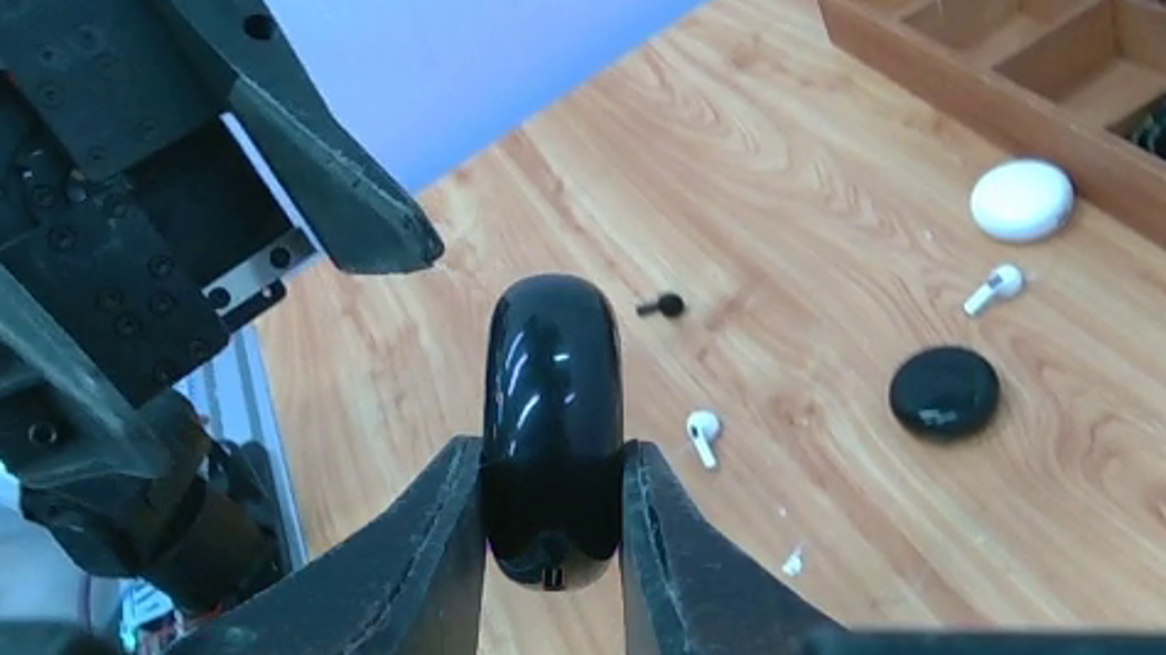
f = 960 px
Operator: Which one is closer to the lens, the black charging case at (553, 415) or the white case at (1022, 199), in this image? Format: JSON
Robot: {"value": "black charging case"}
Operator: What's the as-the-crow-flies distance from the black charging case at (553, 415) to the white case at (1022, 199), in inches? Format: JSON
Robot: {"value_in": 16.9}
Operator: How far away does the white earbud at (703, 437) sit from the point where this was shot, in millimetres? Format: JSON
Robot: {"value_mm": 486}
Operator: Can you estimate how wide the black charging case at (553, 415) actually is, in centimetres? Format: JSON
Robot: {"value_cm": 1.9}
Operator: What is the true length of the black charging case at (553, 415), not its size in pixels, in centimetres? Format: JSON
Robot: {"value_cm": 4.6}
